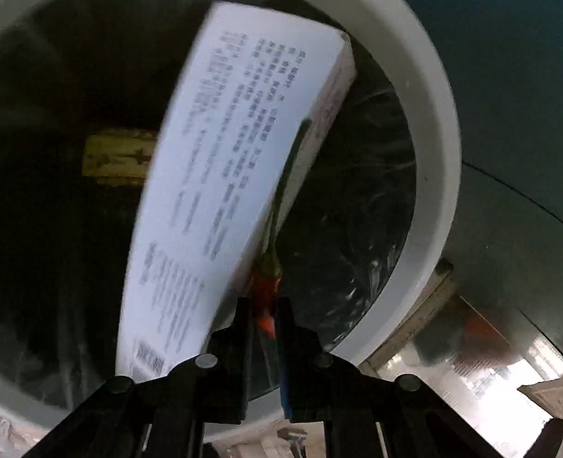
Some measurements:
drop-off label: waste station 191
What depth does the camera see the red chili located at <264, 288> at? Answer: The camera depth at the red chili located at <264, 288> is 4.7 inches.
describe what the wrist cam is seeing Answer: A black gripper is over a pale-rimmed round bin with a dark liner, with a red chili with a green stem at its fingertips and a long white printed box in the bin.
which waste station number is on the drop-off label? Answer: station 191
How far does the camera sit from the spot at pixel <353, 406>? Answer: The camera depth at the spot at pixel <353, 406> is 2.4 inches.
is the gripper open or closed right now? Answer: The gripper looks nearly closed, with its fingers close together.
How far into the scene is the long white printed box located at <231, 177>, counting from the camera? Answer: Measured from the camera, the long white printed box located at <231, 177> is 3.8 inches away.
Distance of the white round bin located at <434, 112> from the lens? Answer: The camera sees the white round bin located at <434, 112> at a depth of 3.4 inches.
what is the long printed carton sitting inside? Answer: a round bin with a dark liner
